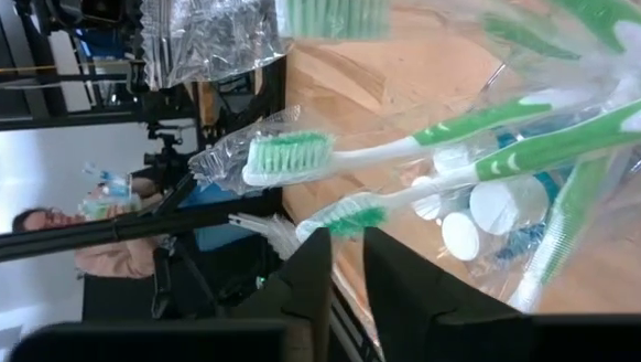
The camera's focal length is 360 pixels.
Check whether the distance from the camera to the point at (373, 230) exceeds 7.4 cm. (yes/no)
Answer:
yes
Check whether the distance from the camera to the point at (87, 27) exceeds 21 cm. (yes/no)
Answer:
yes
Check whether the distance from the camera to the point at (323, 113) exceeds 90 cm. (yes/no)
Answer:
no
